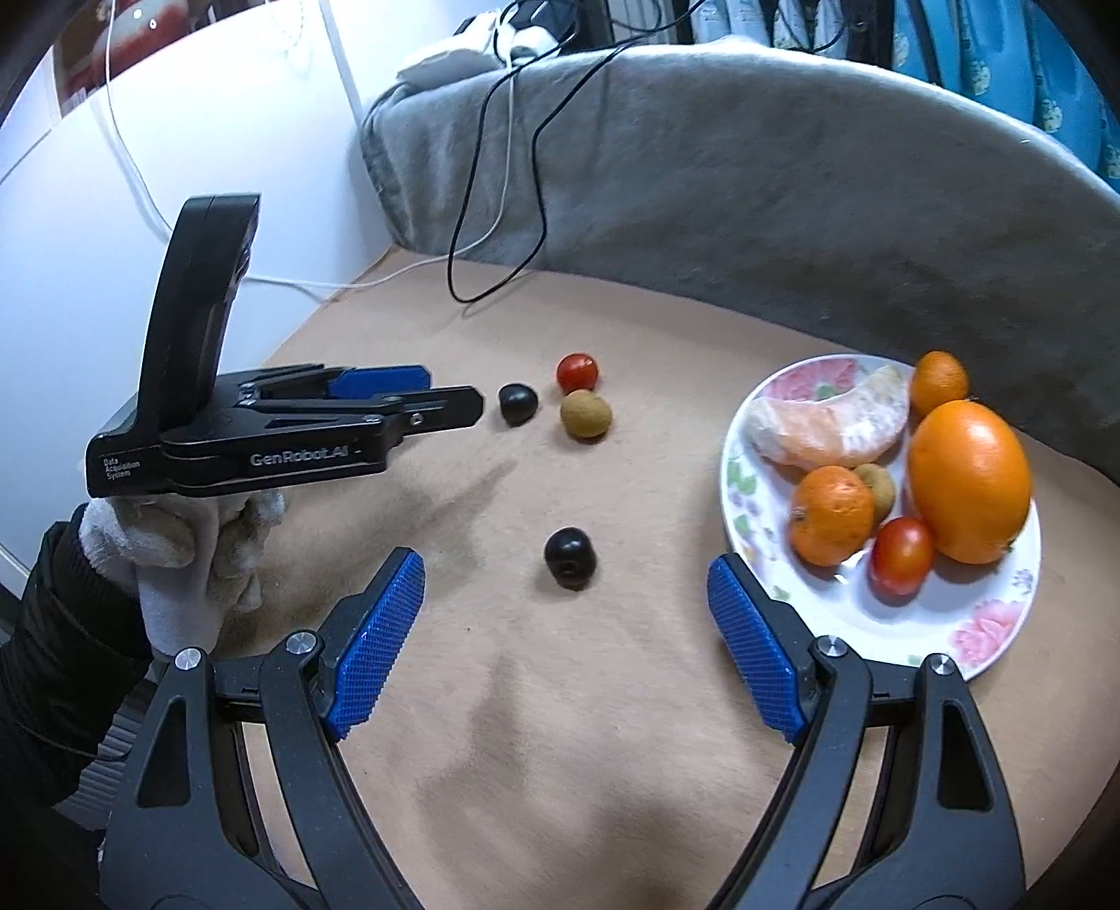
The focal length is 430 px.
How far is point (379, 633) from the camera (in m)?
0.083
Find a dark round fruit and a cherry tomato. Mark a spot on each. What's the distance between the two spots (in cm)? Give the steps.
Dark round fruit: pixel (569, 557), depth ≈ 17.1 cm
Cherry tomato: pixel (904, 544), depth ≈ 12.8 cm
Difference in the image plane ≈ 13.3 cm
Depth difference = 17.1 − 12.8 = 4.3 cm
Straight-line distance = √(difference in the image plane² + depth difference²) = √(13.3² + 4.3²) = 14.0 cm
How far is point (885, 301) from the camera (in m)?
0.201
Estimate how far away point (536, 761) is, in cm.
13.1
